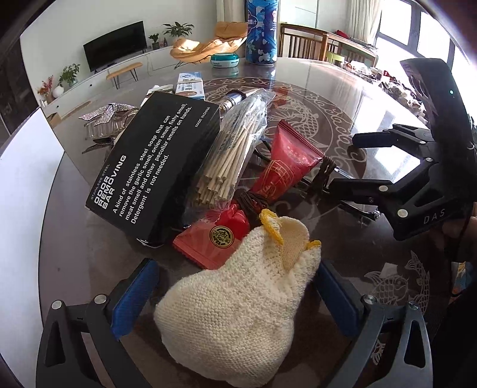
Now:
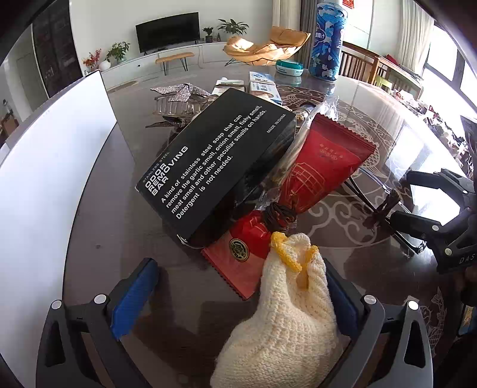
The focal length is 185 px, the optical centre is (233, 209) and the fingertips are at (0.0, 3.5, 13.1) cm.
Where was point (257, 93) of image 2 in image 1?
[182, 93]
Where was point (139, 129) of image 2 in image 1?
[83, 154]
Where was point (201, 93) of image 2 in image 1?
[126, 108]
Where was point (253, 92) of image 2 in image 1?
[178, 93]
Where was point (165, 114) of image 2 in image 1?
[95, 137]
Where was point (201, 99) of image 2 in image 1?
[124, 115]
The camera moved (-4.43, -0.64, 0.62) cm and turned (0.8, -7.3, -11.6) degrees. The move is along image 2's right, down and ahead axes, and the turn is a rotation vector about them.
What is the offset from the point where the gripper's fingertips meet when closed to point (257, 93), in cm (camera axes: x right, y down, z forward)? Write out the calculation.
Match in image 1: (182, 93)
Lens distortion: too large to triangulate
Depth by eye ≈ 21.6 cm
Right of the camera ≈ 3.3 cm
Down from the camera ≈ -15.9 cm
From the fingertips = (right, down, depth) - fingertips = (3.3, -15.9, 21.6) - (0.0, 3.5, 13.1) = (3.3, -19.4, 8.5) cm
Is that point where the fingertips would close? no
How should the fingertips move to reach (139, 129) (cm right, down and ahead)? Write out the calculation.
Match in image 1: (83, 154)
Lens distortion: too large to triangulate
Depth by eye ≈ 22.1 cm
Right of the camera ≈ -13.2 cm
Down from the camera ≈ -11.3 cm
From the fingertips = (right, down, depth) - fingertips = (-13.2, -11.3, 22.1) - (0.0, 3.5, 13.1) = (-13.2, -14.8, 9.0) cm
Is that point where the fingertips would close? no
